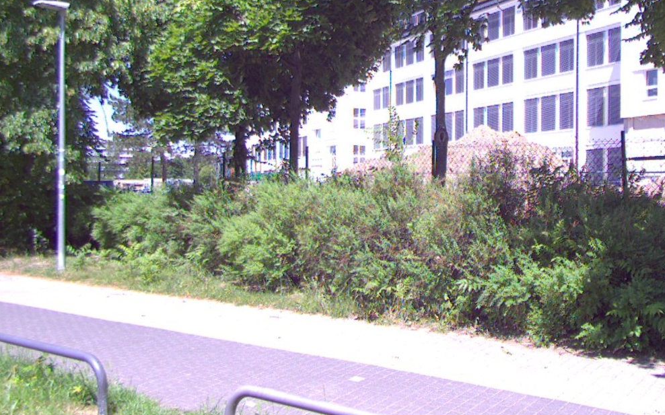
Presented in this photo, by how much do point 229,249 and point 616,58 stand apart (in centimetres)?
3686

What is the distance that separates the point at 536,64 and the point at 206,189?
45585 mm

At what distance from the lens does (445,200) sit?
7573mm

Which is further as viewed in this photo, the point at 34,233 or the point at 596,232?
the point at 34,233

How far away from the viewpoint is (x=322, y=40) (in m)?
11.1

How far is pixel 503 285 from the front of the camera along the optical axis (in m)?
6.73

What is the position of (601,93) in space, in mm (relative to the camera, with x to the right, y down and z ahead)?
(19183, -7782, 45831)

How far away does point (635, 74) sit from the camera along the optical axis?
39.1 metres

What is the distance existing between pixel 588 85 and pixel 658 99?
9599mm

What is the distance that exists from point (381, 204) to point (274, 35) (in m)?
3.39

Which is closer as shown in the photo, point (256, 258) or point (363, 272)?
point (363, 272)

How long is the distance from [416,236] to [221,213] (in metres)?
4.64

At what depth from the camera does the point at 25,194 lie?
628 inches

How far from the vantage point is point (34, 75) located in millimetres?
14498

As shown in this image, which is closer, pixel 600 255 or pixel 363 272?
pixel 600 255

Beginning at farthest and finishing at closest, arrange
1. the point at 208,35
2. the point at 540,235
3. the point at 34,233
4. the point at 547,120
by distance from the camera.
1. the point at 547,120
2. the point at 34,233
3. the point at 208,35
4. the point at 540,235

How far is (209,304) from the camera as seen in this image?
27.9 feet

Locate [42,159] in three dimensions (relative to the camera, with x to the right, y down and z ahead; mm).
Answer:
(-5898, -942, 14026)

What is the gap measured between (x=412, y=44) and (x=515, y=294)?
13.7 feet

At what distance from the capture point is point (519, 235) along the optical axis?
7192 mm

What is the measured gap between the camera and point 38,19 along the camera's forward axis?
12921 millimetres

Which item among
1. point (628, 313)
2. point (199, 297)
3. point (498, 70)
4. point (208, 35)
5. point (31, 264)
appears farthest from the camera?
point (498, 70)

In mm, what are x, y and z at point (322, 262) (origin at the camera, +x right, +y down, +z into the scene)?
(-127, 682, 8587)
